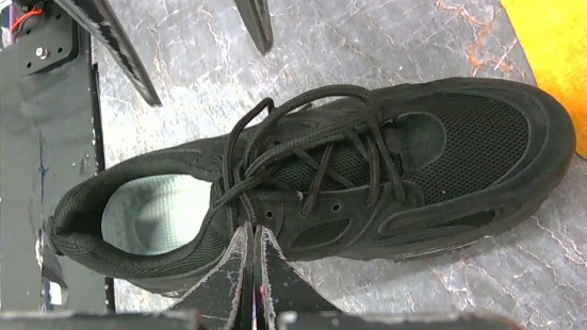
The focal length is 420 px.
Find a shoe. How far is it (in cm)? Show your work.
Pixel: (408, 169)
Opposite edges: (52, 217), (575, 142)
Apparent span = sqrt((575 - 52)^2 + (217 - 142)^2) = 528 px
Physical span ≈ 25.8 cm
Depth = focal length * physical span / apparent span = 420 * 25.8 / 528 = 20.5 cm
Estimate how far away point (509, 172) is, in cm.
19.2
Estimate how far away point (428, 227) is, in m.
0.205
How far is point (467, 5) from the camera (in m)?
0.277
